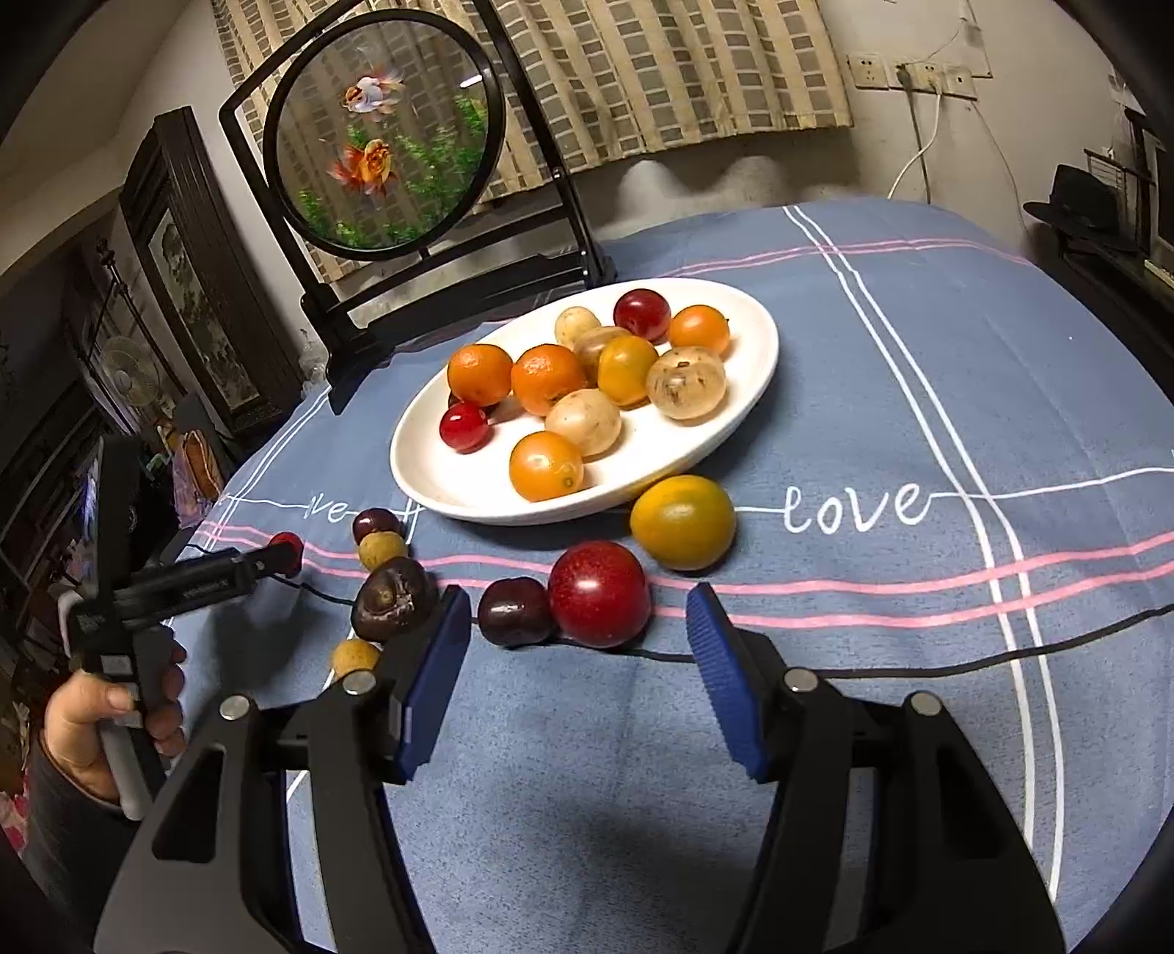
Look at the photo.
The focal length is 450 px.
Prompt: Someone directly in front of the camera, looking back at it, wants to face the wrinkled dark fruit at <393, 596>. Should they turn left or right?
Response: right

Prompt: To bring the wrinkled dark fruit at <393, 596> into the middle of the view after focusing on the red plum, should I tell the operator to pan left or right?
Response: left

